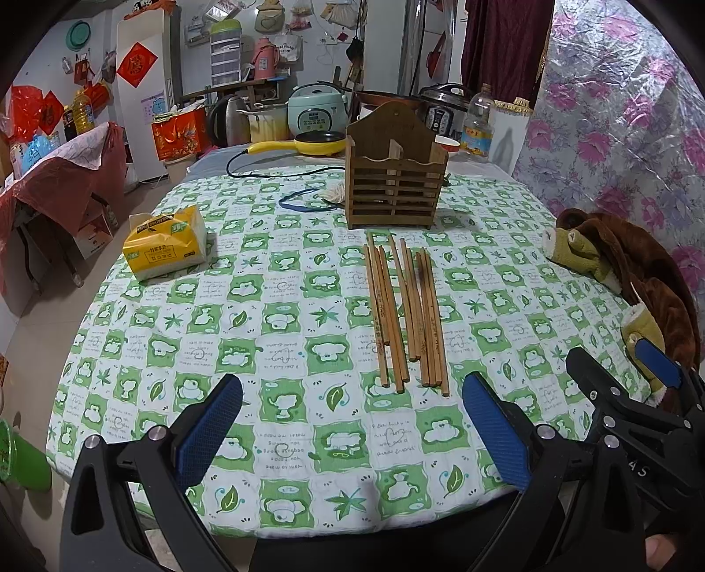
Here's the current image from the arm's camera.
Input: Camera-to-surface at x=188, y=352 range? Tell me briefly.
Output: About 9.8 in from the camera.
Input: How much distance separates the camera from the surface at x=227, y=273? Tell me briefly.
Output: 13.2 in from the camera.
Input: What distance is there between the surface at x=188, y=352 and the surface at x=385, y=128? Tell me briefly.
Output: I'd say 15.9 in.
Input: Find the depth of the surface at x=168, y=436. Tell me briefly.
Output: About 2.5 in from the camera.
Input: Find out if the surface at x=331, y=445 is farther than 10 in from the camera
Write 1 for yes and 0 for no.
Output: 0
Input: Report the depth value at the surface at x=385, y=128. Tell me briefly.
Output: Maybe 13.9 in.
